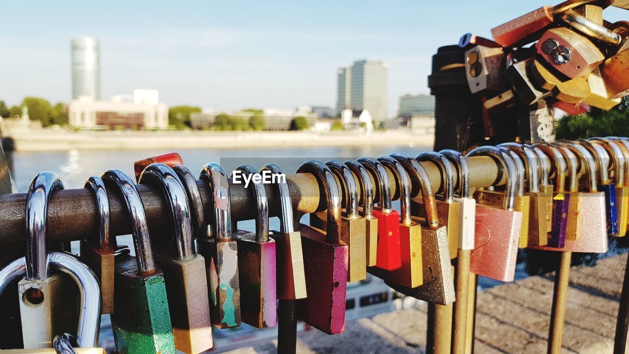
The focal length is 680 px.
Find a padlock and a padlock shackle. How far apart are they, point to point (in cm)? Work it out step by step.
Padlock: at (181, 266), depth ≈ 32.9 cm
Padlock shackle: at (38, 222), depth ≈ 30.1 cm
Difference across the image ≈ 6.3 cm
Depth difference = 32.9 - 30.1 = 2.8 cm
Distance = sqrt(difference across the image^2 + depth difference^2) = sqrt(6.3^2 + 2.8^2) = 6.9 cm
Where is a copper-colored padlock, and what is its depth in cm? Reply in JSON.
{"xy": [325, 259], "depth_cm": 37.7}
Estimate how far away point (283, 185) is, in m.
0.366
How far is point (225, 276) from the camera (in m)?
0.346
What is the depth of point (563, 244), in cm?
52.4
